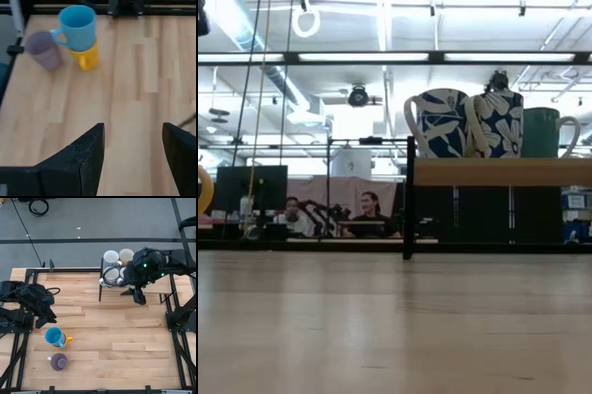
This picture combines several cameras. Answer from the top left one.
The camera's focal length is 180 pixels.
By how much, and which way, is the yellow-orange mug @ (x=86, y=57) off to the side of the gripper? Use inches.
3.9 to the left
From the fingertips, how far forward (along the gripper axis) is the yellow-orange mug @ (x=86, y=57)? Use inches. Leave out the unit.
16.1
